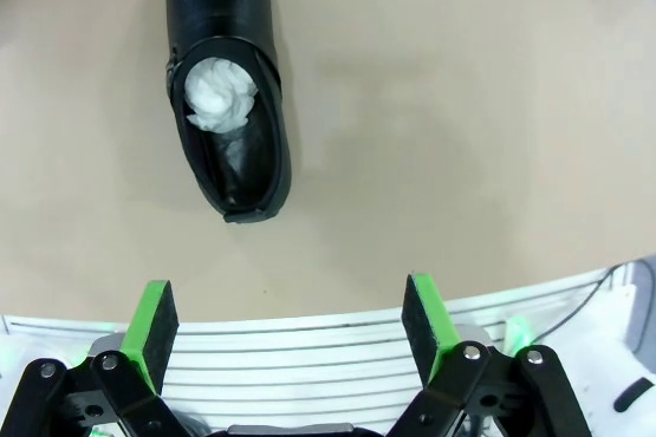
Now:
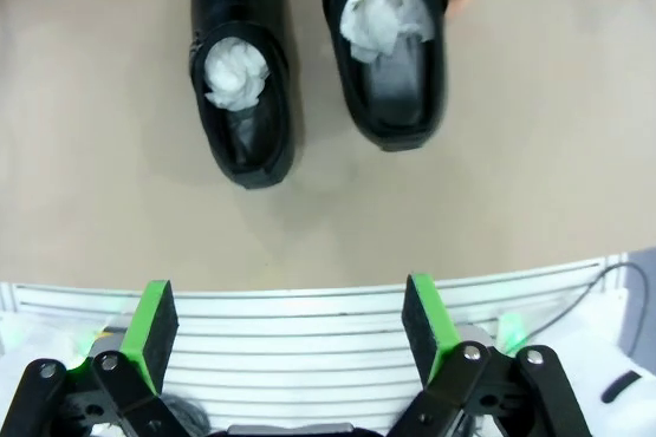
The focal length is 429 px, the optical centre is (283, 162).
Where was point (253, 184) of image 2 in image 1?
[247, 222]
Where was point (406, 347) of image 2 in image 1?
[409, 354]
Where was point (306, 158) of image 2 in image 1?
[303, 179]
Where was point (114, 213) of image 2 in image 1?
[97, 242]
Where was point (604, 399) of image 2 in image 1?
[617, 408]
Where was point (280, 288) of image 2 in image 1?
[280, 315]
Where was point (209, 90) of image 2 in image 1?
[191, 112]
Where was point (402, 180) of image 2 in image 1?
[408, 197]
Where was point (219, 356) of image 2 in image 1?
[218, 371]
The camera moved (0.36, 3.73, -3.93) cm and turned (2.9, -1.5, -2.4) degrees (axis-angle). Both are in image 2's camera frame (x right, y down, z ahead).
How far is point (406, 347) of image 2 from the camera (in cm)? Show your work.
Same point in image 1: (409, 354)
Lens distortion: too large to triangulate
Depth by eye ≈ 55.4 cm
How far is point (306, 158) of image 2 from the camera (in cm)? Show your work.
Same point in image 1: (303, 179)
Lens distortion: small
With the camera's turn undone = (303, 179) rotated by (-2.9, 1.5, 2.4) degrees = (313, 202)
Parallax in y = 202 - 158 = 44 px
Pixels from centre = 202 - 162 = 40 px
Depth = (focal length × move down - pixels from centre × move ahead) / parallax = (429 × 3.73 - 40 × (-3.93)) / 44 = (1600.17 - (-157.2)) / 44 = 1757.37 / 44 = 39.9 cm
